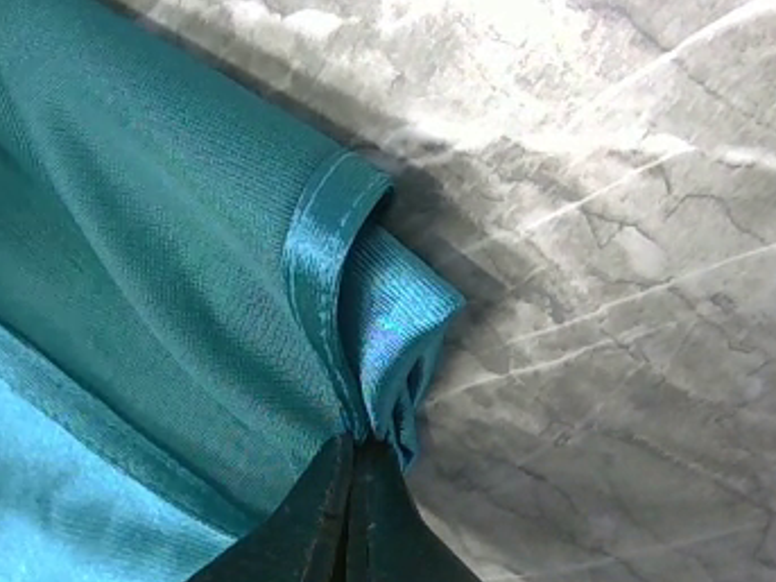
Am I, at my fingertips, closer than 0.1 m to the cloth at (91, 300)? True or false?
True.
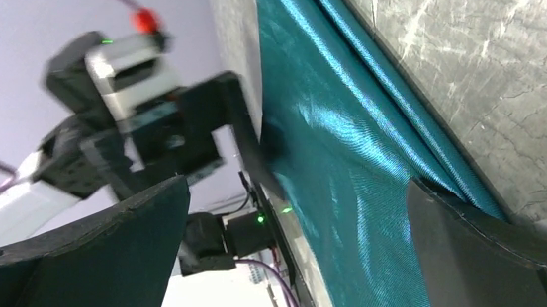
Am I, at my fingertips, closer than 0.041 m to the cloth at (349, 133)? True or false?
False.
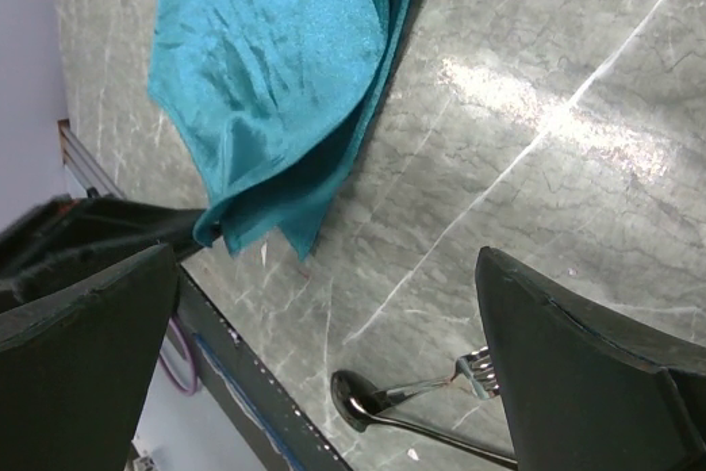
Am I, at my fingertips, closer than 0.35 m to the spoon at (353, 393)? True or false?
True.
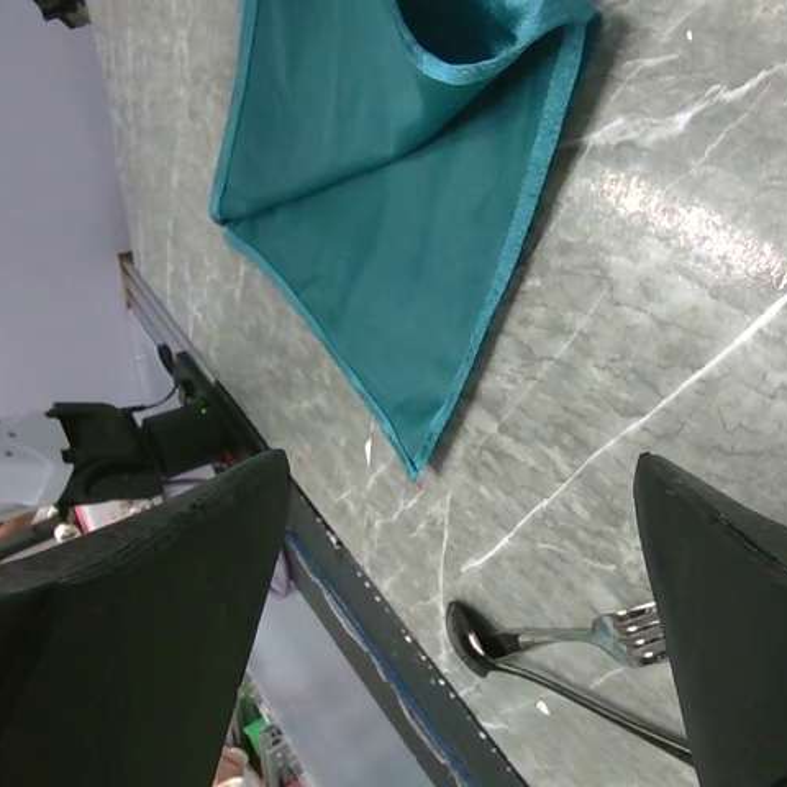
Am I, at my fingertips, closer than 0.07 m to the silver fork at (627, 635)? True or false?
False.
